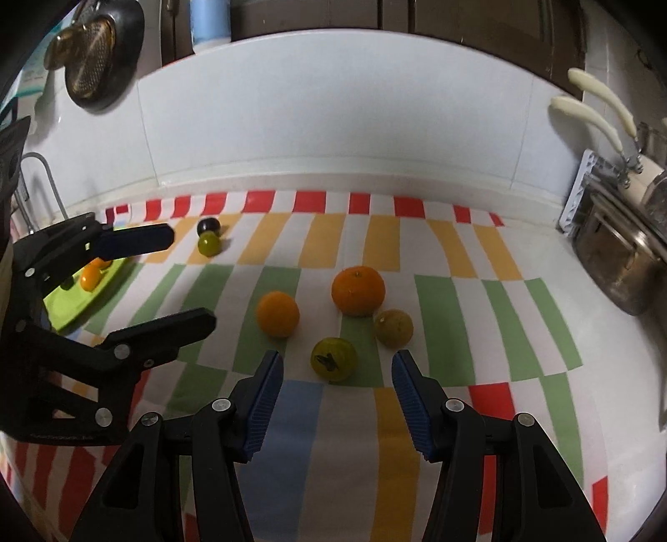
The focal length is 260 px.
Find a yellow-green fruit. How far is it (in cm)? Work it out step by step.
Location: (392, 326)
Opposite edges: (379, 313), (408, 342)
Apparent span = √((408 − 379)² + (342 − 313)²) = 41 px
Actual span ≈ 2.9 cm
Distance = focal length × actual span ÷ apparent span = 260 × 2.9 ÷ 41 = 18.4 cm
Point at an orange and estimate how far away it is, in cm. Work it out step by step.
Location: (357, 288)
Opposite edges: (331, 291), (385, 291)
Apparent span = 385 − 331 = 54 px
Actual span ≈ 4.1 cm
Distance = focal length × actual span ÷ apparent span = 260 × 4.1 ÷ 54 = 19.7 cm
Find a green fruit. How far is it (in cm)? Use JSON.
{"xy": [209, 245], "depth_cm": 25.3}
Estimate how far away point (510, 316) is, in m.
0.201
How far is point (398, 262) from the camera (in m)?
0.254
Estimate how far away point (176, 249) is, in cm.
27.8
